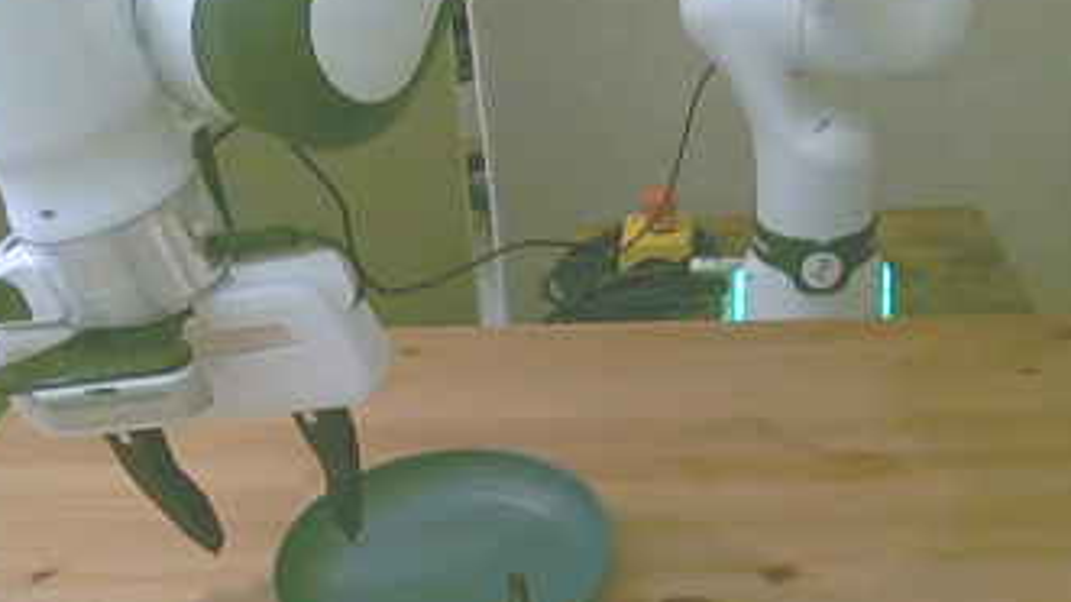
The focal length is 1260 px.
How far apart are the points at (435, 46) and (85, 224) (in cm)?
17.2
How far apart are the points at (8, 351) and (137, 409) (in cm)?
6.7
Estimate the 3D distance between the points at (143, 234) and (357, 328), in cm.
10.6
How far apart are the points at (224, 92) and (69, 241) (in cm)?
10.0
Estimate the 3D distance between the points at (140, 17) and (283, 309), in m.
0.14
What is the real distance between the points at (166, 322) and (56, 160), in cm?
9.4
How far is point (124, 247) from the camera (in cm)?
56.2
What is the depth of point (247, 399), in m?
0.63
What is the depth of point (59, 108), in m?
0.52
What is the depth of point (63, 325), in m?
0.61
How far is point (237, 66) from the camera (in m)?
0.51
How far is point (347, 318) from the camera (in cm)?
60.8
